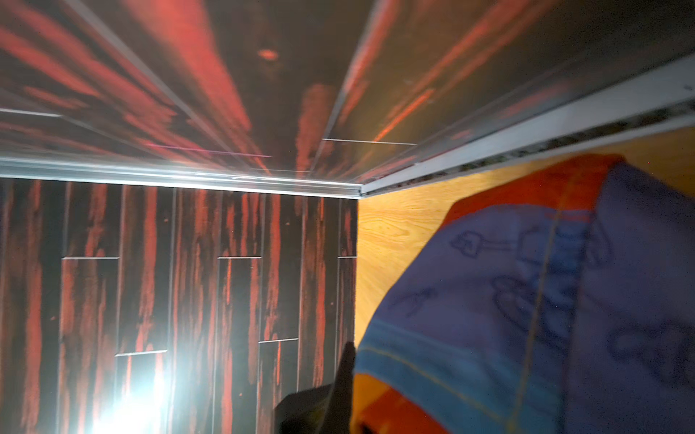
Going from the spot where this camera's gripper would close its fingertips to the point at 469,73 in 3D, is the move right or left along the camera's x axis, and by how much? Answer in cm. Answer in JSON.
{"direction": "right", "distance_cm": 6.7}

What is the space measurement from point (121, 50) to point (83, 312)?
2.482ft

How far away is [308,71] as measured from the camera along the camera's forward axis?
0.452 feet

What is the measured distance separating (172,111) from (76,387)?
2.590 ft

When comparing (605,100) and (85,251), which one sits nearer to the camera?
(605,100)

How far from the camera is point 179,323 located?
0.638 meters

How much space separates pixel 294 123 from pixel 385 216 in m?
0.305

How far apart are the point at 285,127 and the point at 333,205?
20.21 inches

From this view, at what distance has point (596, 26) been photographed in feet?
0.338

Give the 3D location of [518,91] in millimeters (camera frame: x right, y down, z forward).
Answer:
(109, -75, 157)

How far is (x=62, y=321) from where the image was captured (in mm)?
572

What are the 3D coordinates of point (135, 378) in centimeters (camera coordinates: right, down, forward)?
(-54.3, 38.4, 61.5)

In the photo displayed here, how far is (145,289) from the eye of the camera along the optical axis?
616 millimetres

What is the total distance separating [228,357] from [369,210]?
1.792 ft

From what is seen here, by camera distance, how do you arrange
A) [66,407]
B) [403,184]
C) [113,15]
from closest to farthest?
[113,15]
[403,184]
[66,407]

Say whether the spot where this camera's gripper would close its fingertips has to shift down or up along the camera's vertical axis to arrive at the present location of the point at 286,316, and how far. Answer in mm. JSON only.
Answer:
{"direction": "down", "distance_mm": 225}

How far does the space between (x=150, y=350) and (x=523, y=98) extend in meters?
0.874

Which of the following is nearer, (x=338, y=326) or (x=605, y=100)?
(x=605, y=100)

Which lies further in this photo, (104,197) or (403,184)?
(104,197)

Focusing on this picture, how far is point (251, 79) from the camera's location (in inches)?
5.82

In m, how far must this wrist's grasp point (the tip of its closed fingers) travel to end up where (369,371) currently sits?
0.011

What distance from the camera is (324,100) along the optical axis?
174 mm

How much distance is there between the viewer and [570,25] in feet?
0.335

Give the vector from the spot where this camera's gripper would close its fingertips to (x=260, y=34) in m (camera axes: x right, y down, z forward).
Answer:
(-0.041, -0.127, 0.014)

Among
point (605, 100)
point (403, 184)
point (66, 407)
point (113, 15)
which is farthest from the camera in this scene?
point (66, 407)

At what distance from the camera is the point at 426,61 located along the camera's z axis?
12.8 cm

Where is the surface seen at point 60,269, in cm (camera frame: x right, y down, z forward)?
(-67.7, 11.9, 56.9)
